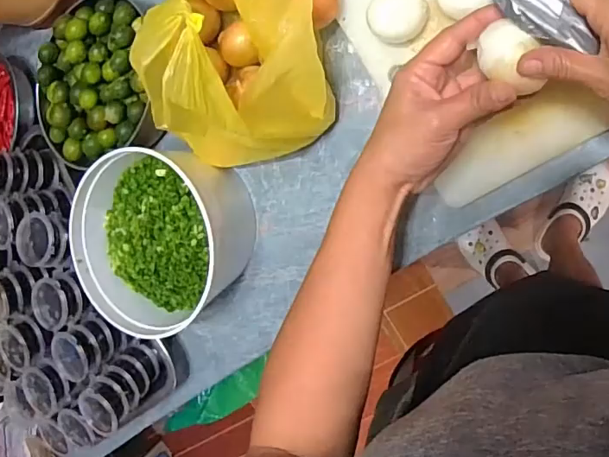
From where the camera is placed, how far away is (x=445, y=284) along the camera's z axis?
4.111 ft

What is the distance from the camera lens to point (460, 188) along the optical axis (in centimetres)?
42.8

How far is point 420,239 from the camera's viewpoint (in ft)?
1.534

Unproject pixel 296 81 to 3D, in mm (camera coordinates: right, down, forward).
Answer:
(-11, -111, 396)

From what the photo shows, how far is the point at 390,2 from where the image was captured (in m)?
0.393

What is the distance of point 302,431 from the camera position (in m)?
0.325

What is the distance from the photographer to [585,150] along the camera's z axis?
39.2 centimetres

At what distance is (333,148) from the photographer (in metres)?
0.485

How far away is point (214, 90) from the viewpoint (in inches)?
12.52

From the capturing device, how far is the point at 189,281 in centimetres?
48.6

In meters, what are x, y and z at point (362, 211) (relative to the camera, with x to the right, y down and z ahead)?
(0.037, -0.011, 0.346)
